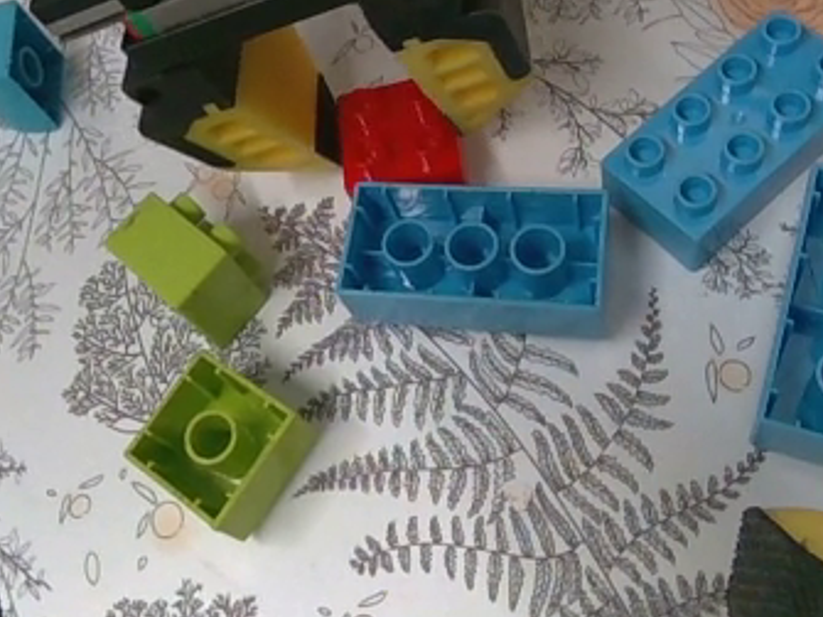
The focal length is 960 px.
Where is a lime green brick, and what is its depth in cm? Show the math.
Location: (222, 443)
Edges: (163, 403), (280, 489)
Apparent span = √((280 − 163)² + (489 − 403)²) = 145 px
Real span ≈ 3.5 cm
Depth = focal length × real span / apparent span = 960 × 3.5 / 145 = 23.2 cm
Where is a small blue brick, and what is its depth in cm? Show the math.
Location: (740, 133)
Edges: (693, 81), (788, 184)
Apparent span = √((788 − 693)² + (184 − 81)²) = 140 px
Real span ≈ 3.4 cm
Depth = focal length × real span / apparent span = 960 × 3.4 / 140 = 23.3 cm
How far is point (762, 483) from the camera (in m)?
0.21
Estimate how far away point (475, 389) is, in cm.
24.0
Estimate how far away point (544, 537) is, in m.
0.22
